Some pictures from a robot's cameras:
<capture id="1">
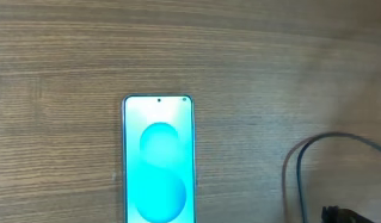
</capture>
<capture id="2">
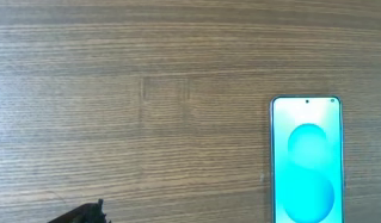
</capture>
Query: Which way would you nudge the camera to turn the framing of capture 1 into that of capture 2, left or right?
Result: left
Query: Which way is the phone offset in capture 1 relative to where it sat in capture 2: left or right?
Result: left
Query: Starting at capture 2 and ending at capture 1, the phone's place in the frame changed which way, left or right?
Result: left
